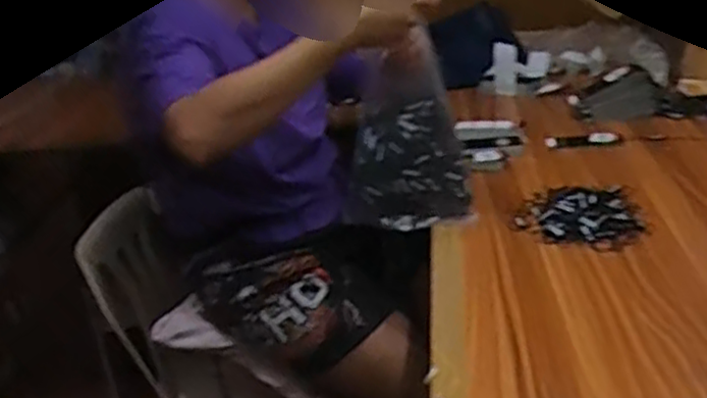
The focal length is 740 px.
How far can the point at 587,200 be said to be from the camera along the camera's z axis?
991 mm

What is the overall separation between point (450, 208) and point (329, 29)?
500 mm

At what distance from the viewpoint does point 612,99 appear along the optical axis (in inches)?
51.51

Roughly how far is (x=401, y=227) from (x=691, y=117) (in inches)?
23.10

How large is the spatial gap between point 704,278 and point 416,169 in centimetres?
38.5

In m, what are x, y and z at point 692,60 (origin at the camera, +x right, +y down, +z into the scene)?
(0.650, -0.265, 1.423)

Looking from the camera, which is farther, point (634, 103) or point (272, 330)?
point (634, 103)

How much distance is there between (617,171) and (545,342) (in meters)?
0.46

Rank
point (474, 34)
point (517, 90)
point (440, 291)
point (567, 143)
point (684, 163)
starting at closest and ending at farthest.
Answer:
point (440, 291)
point (684, 163)
point (567, 143)
point (517, 90)
point (474, 34)

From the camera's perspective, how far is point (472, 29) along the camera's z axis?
66.87 inches

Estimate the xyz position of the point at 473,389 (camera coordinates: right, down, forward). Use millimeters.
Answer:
(113, 179, 700)

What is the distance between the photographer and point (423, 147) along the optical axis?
3.378 ft

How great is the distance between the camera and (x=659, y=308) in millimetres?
788

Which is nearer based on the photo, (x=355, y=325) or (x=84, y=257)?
(x=355, y=325)

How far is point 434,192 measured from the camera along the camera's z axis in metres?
1.00

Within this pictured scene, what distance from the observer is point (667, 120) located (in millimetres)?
1272

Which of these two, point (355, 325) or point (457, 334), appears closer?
point (457, 334)

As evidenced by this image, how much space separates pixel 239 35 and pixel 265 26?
0.09 meters

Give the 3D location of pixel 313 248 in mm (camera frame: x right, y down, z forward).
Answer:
(-66, 81, 1215)

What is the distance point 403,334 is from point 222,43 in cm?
53.6

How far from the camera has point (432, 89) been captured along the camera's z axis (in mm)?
1020

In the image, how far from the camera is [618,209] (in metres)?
0.98

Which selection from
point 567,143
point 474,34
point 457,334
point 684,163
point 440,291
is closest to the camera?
point 457,334
